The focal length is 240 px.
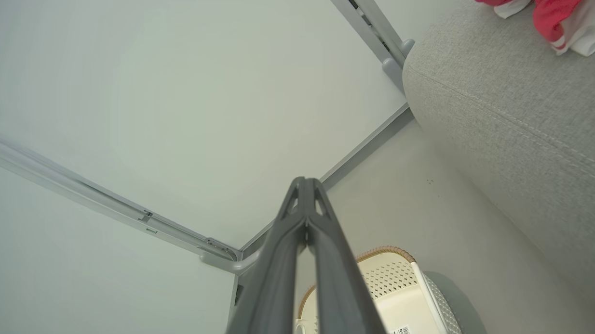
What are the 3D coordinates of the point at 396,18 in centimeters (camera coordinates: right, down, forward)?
(25.4, -38.2, 58.6)

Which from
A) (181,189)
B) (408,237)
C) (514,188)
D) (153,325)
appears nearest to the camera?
(514,188)

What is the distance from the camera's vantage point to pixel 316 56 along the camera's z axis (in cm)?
63.0

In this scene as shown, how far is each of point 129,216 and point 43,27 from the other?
0.583 m

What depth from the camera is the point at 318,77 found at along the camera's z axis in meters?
0.660

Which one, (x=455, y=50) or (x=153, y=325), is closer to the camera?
(x=455, y=50)

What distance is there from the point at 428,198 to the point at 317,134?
362mm

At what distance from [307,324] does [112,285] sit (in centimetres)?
54.7

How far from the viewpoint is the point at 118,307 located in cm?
60.7

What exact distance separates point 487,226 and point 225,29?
730mm

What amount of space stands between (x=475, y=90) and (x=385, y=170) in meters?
0.498

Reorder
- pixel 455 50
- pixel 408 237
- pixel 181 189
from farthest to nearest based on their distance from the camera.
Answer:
pixel 181 189
pixel 408 237
pixel 455 50

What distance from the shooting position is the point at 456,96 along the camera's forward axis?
27.0cm

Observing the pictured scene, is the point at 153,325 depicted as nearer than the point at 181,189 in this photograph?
Yes

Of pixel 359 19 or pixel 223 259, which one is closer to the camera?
pixel 359 19

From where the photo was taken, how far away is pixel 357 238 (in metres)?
0.669

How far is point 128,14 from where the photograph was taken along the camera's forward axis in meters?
0.544

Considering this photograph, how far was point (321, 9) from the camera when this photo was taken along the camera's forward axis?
574 millimetres

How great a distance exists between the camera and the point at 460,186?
1.711 ft

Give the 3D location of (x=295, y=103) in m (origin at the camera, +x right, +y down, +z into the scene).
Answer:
(-0.004, -0.188, 0.696)

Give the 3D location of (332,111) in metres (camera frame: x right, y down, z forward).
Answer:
(0.107, -0.170, 0.716)

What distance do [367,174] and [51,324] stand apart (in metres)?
0.903

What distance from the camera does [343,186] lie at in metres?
0.838
